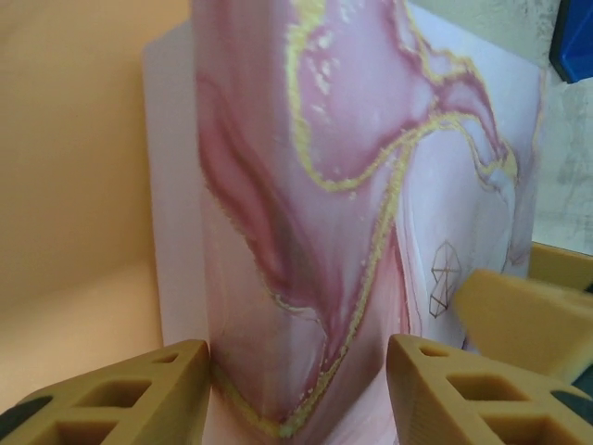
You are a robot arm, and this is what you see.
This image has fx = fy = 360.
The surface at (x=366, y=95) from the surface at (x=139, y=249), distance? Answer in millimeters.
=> 90 millimeters
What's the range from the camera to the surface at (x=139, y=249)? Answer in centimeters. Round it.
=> 12 centimeters
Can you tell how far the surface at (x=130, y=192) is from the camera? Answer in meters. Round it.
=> 0.12 meters
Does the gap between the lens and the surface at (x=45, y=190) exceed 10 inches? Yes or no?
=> No
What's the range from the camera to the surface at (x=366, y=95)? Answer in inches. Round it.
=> 3 inches
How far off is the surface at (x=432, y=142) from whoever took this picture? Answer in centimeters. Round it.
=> 10 centimeters
